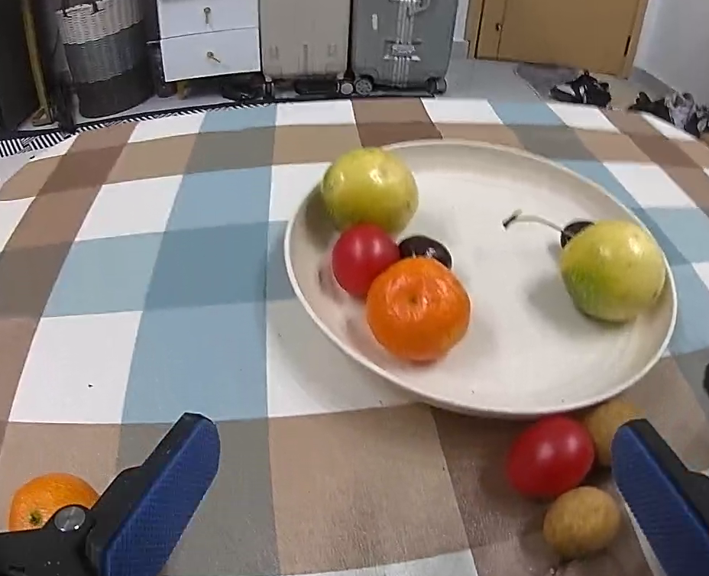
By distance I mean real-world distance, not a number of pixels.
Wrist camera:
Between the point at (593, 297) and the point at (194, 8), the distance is 179 cm.
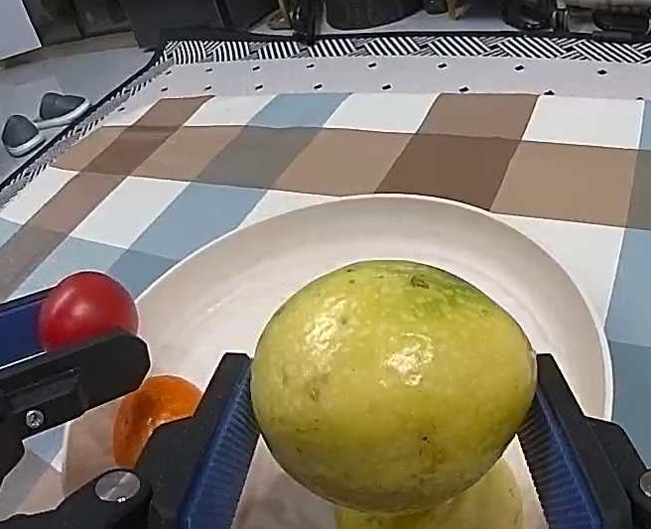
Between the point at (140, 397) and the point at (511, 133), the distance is 27 cm.
